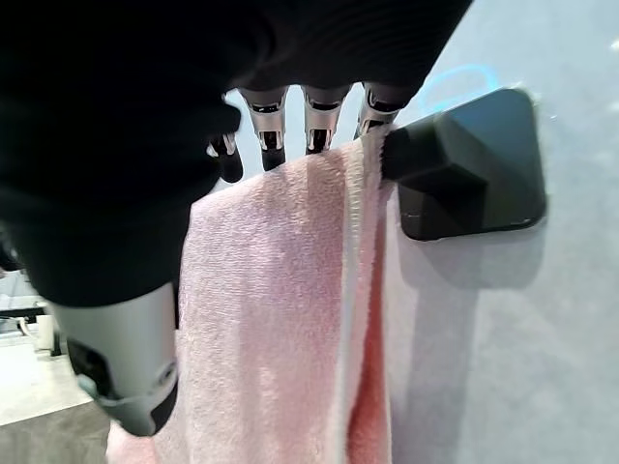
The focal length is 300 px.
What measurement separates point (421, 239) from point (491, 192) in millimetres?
53

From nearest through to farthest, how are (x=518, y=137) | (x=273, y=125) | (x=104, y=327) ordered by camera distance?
1. (x=104, y=327)
2. (x=273, y=125)
3. (x=518, y=137)

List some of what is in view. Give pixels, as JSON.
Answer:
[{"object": "towel", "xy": [281, 309]}]

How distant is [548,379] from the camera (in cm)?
16.9

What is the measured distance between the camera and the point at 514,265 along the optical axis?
0.186 meters

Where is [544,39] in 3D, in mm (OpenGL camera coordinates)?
(154, 129, -187)

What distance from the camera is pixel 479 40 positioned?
21.6cm

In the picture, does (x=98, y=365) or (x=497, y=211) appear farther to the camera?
(x=497, y=211)

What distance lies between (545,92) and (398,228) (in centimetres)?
12.1

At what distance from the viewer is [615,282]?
0.503 ft

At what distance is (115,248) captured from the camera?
5.9 centimetres

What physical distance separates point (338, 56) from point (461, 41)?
8.22 inches

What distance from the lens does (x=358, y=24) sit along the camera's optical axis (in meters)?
0.072

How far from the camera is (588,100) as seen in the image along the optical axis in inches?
6.63

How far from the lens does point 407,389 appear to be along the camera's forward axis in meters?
0.226

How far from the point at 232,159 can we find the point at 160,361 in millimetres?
99

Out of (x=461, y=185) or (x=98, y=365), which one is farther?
(x=461, y=185)

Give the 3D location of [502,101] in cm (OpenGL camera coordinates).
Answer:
(13.2, 9.3, -19.5)
